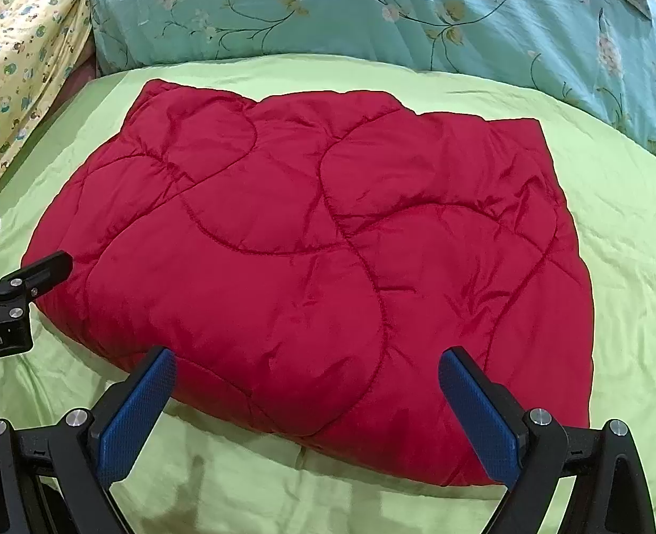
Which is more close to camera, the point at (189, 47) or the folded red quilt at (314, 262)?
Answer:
folded red quilt at (314, 262)
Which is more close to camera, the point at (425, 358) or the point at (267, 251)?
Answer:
point at (425, 358)
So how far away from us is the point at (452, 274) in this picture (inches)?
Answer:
7
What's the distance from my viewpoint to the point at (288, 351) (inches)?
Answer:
6
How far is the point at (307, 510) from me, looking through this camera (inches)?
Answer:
7
